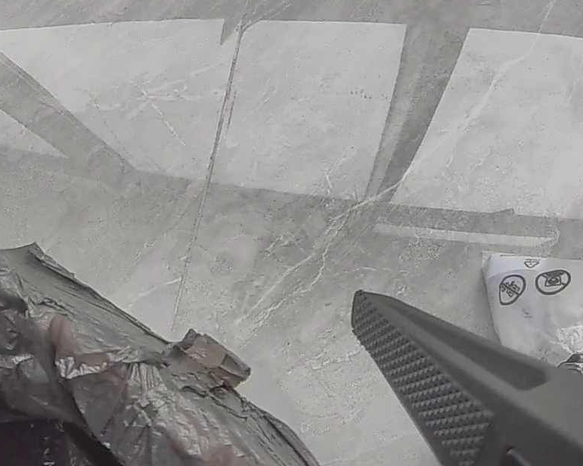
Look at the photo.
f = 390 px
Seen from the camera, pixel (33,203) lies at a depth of 0.365 m.
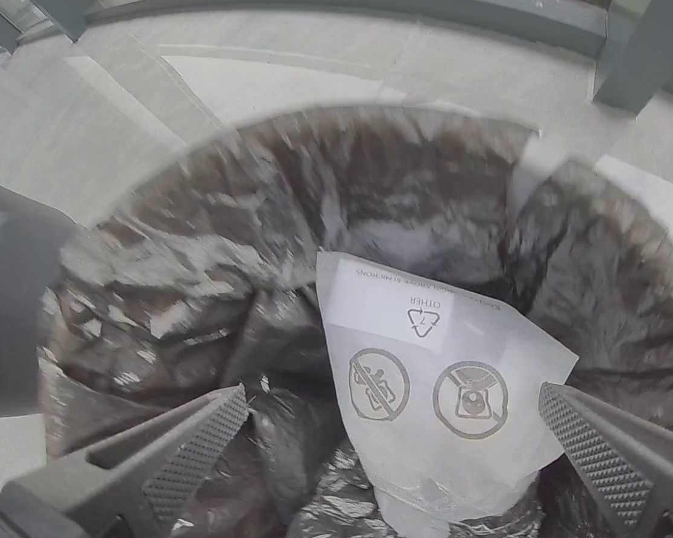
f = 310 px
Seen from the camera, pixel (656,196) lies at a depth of 0.224 m.
